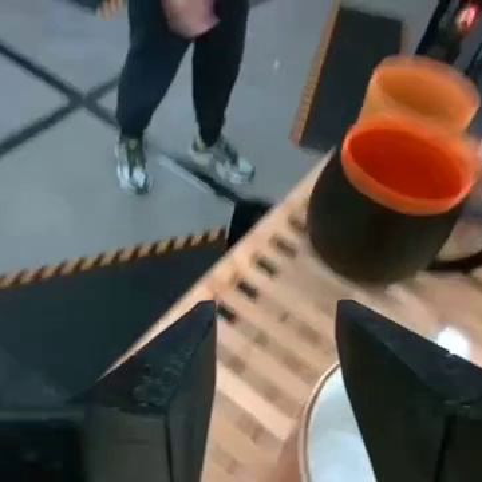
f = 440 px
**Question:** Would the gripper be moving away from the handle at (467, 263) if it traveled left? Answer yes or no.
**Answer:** Yes

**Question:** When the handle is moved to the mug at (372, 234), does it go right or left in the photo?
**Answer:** Left

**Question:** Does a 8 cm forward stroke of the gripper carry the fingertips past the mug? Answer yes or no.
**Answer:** No

